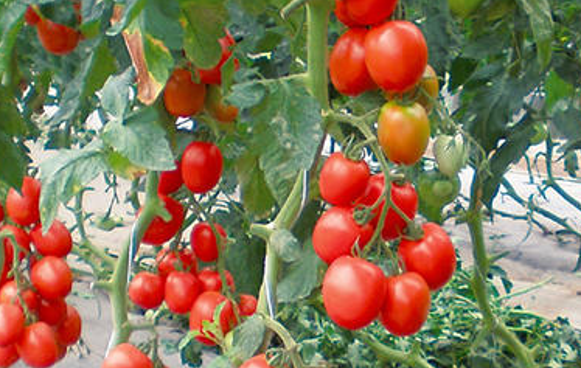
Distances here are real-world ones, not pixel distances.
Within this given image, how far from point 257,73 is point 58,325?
47cm

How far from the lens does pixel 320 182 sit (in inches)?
29.5

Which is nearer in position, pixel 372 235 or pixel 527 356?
pixel 372 235

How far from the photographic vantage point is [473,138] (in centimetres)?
112

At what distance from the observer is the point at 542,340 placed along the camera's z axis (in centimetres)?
316

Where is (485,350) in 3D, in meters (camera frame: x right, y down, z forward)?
(0.70, 0.60, 3.01)

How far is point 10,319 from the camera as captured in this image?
110cm

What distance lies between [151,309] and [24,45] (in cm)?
41

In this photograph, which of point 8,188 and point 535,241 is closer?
point 8,188

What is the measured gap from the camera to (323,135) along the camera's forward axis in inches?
28.2

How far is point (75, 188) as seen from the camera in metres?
0.80

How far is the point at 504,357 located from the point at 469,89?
194 centimetres

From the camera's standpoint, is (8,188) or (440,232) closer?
(440,232)

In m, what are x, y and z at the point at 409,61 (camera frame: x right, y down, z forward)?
(0.10, -0.10, 0.68)

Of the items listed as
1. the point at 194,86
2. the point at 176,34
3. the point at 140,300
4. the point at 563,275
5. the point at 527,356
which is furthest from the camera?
the point at 563,275

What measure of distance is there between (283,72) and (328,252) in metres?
0.91

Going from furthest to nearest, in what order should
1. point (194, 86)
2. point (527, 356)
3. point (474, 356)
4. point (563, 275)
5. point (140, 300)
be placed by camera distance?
point (563, 275)
point (474, 356)
point (527, 356)
point (140, 300)
point (194, 86)

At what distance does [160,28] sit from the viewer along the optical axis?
0.72 meters

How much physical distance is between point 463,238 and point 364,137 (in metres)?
4.31

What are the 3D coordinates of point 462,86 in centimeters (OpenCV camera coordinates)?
(27, -15, 133)

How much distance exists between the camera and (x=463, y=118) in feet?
4.73

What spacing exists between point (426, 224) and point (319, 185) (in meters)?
0.11

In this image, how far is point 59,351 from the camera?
1162mm
